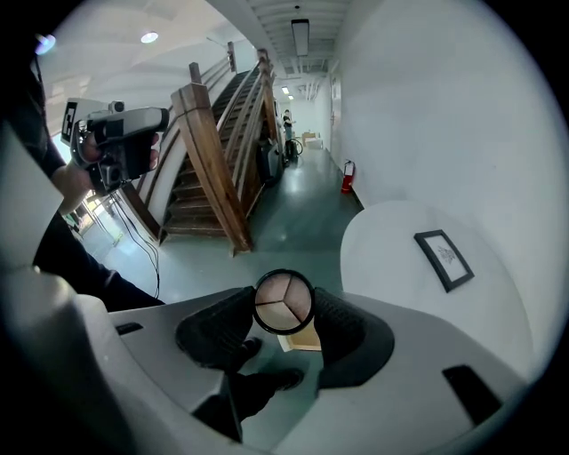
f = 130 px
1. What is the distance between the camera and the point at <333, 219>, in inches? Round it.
56 inches
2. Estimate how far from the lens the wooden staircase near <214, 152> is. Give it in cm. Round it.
69 centimeters
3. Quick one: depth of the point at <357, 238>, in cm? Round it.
28 centimeters
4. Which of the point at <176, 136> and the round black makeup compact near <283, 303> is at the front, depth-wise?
The round black makeup compact near <283, 303>
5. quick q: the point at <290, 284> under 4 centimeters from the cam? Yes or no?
No
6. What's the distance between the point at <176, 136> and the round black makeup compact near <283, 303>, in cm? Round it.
266 centimeters
